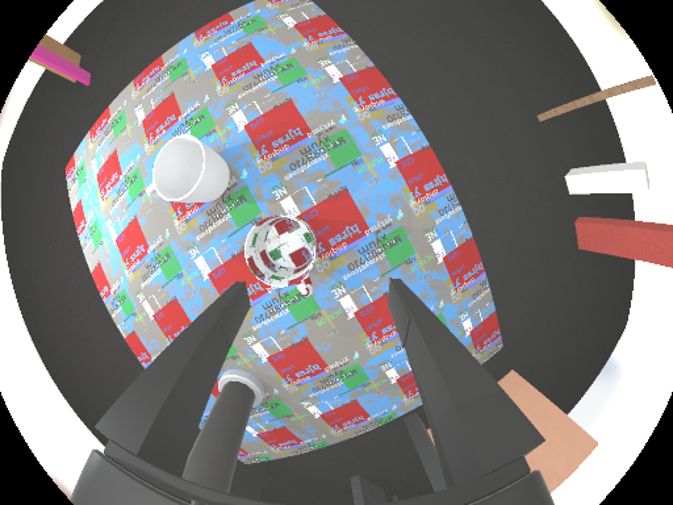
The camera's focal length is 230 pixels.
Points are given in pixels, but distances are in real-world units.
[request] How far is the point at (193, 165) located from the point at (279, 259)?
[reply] About 0.212 m
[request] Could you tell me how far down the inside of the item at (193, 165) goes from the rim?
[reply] About 0.088 m
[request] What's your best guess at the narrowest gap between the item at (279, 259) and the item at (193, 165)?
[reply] About 0.090 m
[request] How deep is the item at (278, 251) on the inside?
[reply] About 0.094 m
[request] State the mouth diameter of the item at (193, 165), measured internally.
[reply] About 0.081 m
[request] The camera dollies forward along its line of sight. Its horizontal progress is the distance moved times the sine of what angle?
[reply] About 9°
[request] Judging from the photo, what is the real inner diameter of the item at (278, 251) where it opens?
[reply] About 0.075 m
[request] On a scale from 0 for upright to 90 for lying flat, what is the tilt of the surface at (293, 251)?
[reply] About 90°
